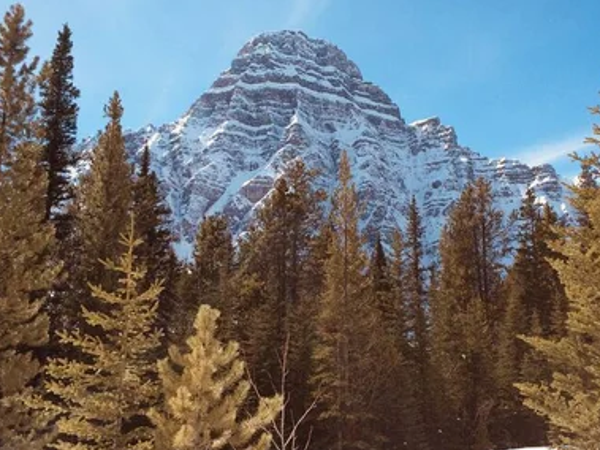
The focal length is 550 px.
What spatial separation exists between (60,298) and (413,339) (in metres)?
18.6

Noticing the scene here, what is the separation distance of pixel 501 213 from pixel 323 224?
14.7 meters

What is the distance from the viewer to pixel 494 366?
27881mm

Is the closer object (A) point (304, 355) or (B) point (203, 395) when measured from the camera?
(B) point (203, 395)

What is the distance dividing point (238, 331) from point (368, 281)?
6209 millimetres

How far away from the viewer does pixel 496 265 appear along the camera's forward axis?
38179 mm

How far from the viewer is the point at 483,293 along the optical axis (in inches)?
1470

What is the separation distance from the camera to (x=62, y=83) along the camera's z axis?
2627 cm

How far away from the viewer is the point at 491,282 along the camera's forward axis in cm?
3865

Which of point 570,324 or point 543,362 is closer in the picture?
point 570,324

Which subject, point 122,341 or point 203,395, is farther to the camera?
point 122,341

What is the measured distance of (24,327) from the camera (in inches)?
660

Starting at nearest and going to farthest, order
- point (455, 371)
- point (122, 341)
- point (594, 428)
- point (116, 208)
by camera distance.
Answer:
1. point (594, 428)
2. point (122, 341)
3. point (116, 208)
4. point (455, 371)

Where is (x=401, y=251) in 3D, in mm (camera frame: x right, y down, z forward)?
(6330, 1598, 33941)

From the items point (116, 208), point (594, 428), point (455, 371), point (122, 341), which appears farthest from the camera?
point (455, 371)

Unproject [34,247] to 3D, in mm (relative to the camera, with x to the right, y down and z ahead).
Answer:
(-7958, 641, 17483)

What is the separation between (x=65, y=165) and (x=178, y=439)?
1865 cm

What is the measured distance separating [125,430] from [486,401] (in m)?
16.4

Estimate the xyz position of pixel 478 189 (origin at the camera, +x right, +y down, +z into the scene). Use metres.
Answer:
(13.01, -2.57, 38.88)

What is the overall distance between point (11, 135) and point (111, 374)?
970 centimetres

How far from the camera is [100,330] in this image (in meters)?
21.6

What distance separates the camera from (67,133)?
25688 mm

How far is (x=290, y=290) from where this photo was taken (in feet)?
90.9
